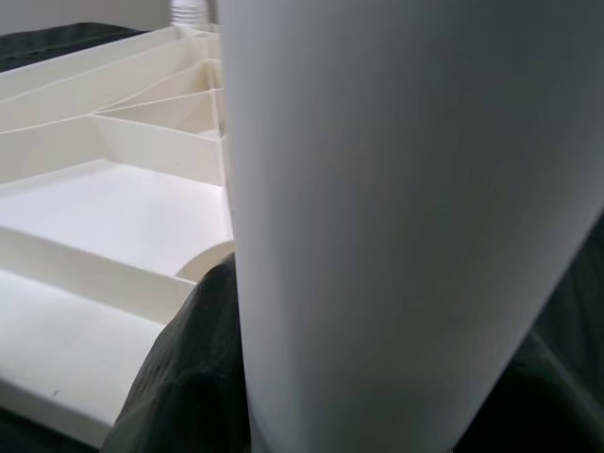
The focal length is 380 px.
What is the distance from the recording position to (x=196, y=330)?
0.060m

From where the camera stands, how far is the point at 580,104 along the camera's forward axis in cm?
4.4

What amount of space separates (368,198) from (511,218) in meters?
0.020

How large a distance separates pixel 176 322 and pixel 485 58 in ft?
0.196

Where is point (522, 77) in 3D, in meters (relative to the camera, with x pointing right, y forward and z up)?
(0.025, 0.043, 0.016)

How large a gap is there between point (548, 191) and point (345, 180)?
27 mm

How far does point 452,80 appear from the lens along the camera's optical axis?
4.3 centimetres

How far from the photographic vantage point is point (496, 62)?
4.2 cm

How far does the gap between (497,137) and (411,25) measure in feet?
0.055

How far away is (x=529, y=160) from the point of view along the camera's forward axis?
4.7cm

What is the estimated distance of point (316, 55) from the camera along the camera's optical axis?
4.6 cm

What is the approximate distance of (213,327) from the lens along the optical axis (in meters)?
0.061

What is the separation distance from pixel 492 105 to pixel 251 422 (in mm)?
58

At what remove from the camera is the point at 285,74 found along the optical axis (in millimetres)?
49

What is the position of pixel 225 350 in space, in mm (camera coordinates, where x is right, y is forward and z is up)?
(-12, 58, -20)

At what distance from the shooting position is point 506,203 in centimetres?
5.0

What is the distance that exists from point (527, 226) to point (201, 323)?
5.1 cm

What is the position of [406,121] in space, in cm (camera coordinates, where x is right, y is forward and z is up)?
(1.3, 4.6, 1.2)
